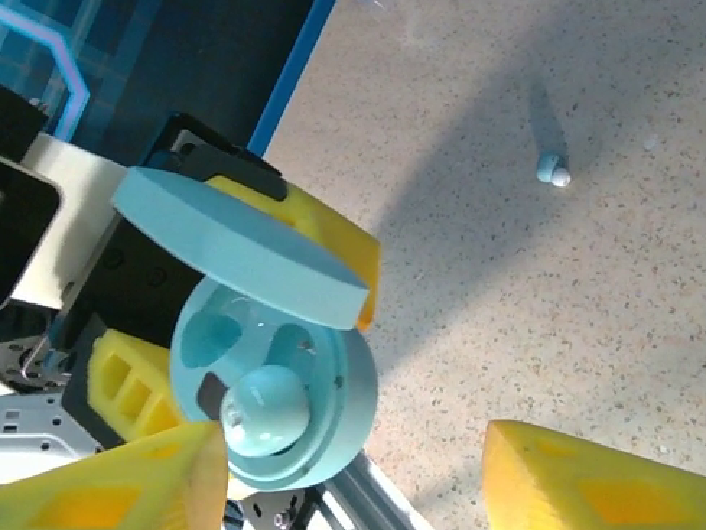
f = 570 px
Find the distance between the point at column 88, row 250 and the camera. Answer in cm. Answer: roughly 18.3 cm
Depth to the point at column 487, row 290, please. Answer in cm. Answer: roughly 39.8 cm
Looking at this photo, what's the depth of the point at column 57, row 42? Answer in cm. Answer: roughly 60.4 cm
